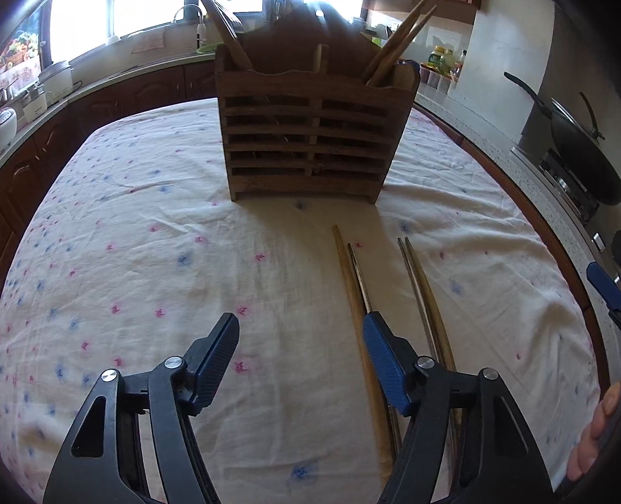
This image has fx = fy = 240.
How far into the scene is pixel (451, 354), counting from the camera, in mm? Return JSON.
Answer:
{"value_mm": 135}
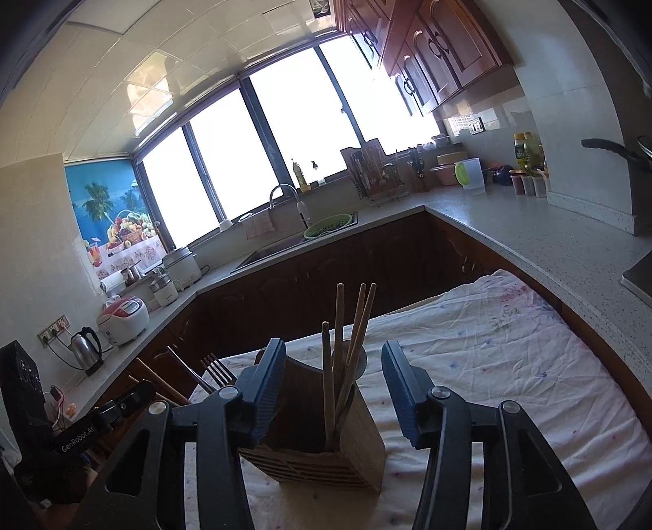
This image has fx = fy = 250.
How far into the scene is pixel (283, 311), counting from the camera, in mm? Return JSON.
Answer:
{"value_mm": 1437}
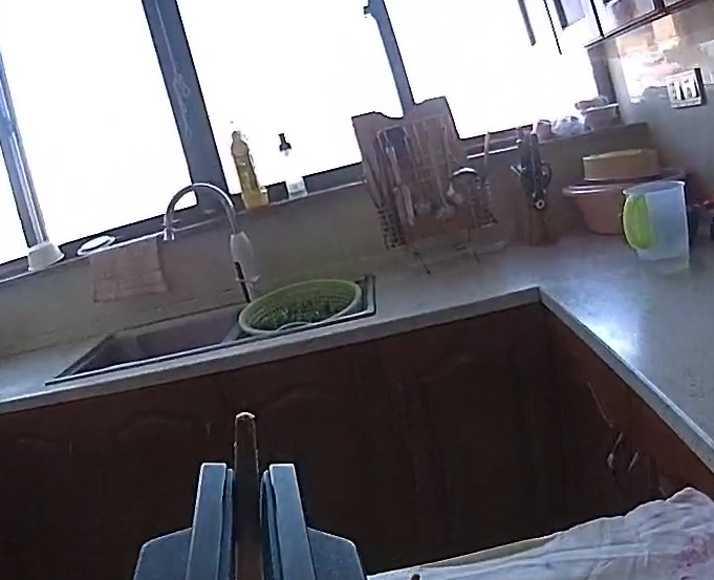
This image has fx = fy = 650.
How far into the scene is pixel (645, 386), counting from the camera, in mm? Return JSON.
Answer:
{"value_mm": 745}
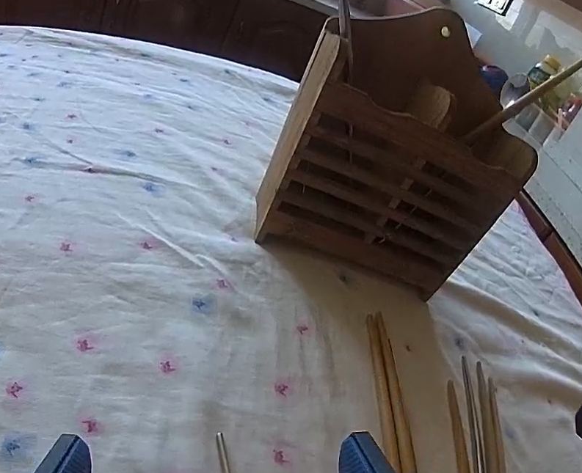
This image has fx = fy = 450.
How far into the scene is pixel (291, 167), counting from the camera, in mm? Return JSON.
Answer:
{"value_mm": 263}
